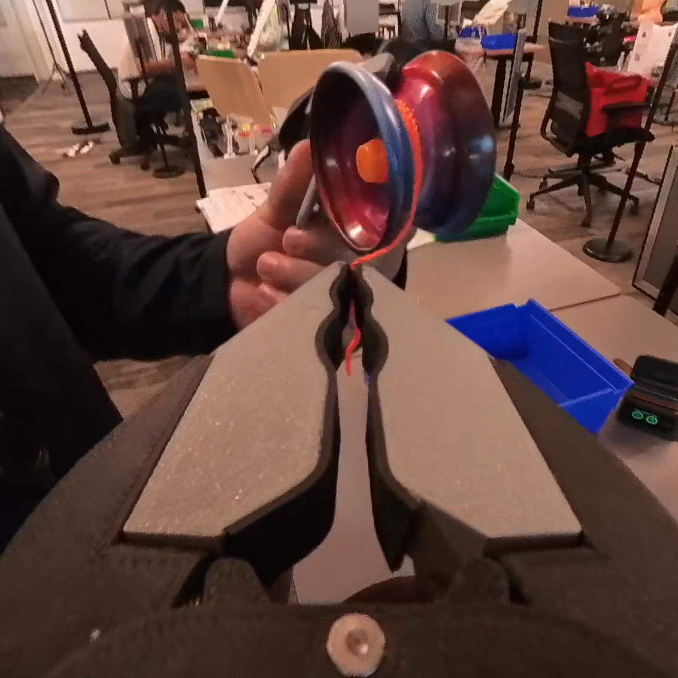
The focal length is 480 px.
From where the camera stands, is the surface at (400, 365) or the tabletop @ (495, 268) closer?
surface at (400, 365)

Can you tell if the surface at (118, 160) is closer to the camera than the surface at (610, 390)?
No

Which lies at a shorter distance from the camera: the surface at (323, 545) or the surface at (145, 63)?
surface at (323, 545)

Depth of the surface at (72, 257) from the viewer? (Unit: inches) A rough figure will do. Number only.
15

